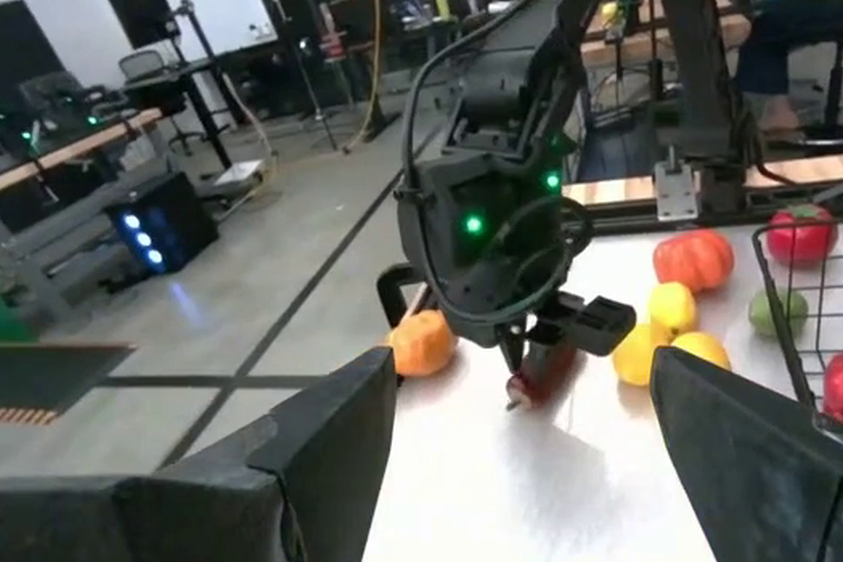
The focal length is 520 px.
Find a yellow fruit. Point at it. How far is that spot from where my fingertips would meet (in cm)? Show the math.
Where the fingertips would meet: at (524, 374), depth ≈ 11.0 cm
Yellow fruit: at (704, 341), depth ≈ 44.9 cm
Forward = object depth - fingertip depth = 44.9 - 11.0 = 33.9 cm
Right of the fingertips ≈ 18.7 cm
Down from the fingertips ≈ 3.1 cm
Distance = √(forward² + right² + down²) = √(33.9² + 18.7² + 3.1²) = 38.8 cm
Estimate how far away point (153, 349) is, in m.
2.537
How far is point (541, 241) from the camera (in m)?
0.381
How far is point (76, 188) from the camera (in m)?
3.136
